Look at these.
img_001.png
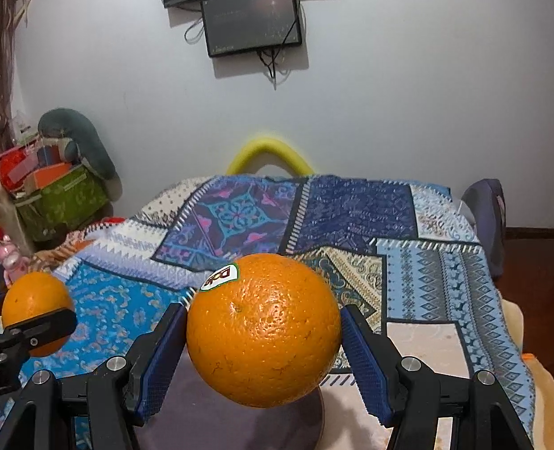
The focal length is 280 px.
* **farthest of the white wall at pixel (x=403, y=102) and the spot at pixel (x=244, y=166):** the spot at pixel (x=244, y=166)
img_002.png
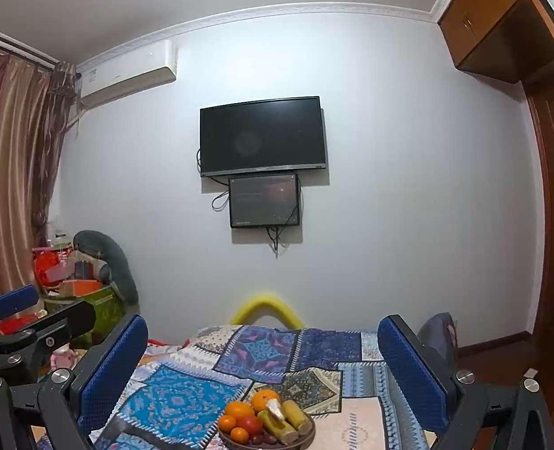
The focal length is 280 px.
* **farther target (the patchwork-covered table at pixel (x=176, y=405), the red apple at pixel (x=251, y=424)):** the patchwork-covered table
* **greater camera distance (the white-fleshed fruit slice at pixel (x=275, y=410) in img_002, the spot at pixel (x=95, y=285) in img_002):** the spot at pixel (x=95, y=285) in img_002
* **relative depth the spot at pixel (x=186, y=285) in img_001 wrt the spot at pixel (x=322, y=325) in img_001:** 280 millimetres
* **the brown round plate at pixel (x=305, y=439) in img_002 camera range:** 388 millimetres
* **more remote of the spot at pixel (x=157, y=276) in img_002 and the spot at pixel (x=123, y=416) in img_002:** the spot at pixel (x=157, y=276) in img_002
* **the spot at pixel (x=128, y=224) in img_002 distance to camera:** 1694 millimetres
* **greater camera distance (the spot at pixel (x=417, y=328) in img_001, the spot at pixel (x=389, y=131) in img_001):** the spot at pixel (x=389, y=131) in img_001
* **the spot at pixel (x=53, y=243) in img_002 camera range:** 1596 millimetres
